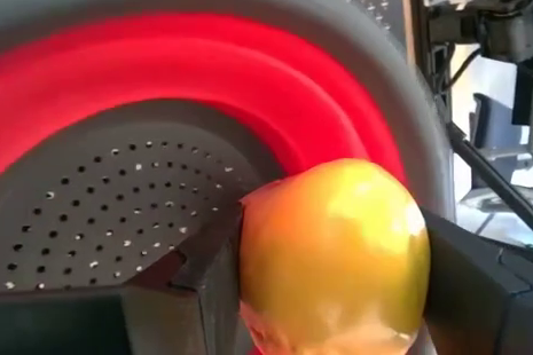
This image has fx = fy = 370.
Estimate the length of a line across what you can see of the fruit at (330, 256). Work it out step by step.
Real span ≈ 4.3 cm
Edge pixels: (240, 256), (430, 256)
Span in the image = 430 - 240 = 190 px
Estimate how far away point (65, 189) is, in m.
0.134
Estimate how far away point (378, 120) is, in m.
0.145
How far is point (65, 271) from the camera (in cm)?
14.1
